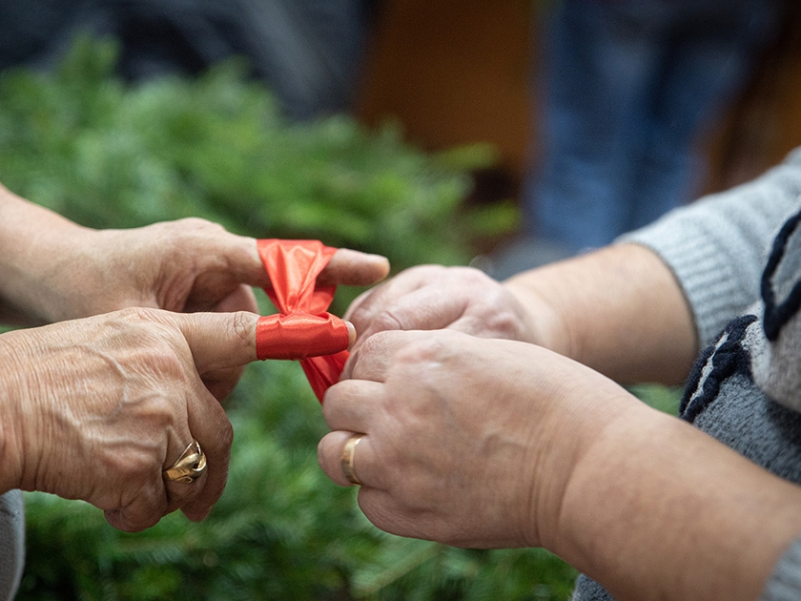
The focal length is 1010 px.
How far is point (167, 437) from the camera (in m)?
0.542
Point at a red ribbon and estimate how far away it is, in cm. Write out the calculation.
Pixel: (301, 311)
Opposite edges: (285, 240), (321, 402)
Size in pixels = √((321 − 285)² + (402 − 240)²) = 166 px
Actual size ≈ 10.0 cm
Distance = focal length × actual size / size in pixels = 1010 × 10.0 / 166 = 60.8 cm
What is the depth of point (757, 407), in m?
0.496
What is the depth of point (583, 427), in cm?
49.6
